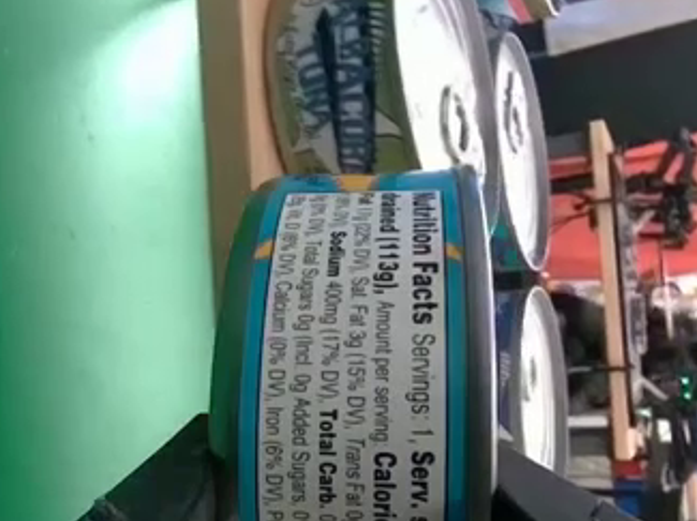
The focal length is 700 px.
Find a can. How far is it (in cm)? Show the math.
Position in the image: (354, 339)
Endpoints: (211, 429), (494, 429)
Size in pixels = 494 − 211 = 283 px
Physical size ≈ 3.4 cm
Depth = focal length × physical size / size in pixels = 700 × 3.4 / 283 = 8.4 cm
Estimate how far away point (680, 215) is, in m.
2.994
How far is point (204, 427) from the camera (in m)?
0.099
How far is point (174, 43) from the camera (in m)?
0.377
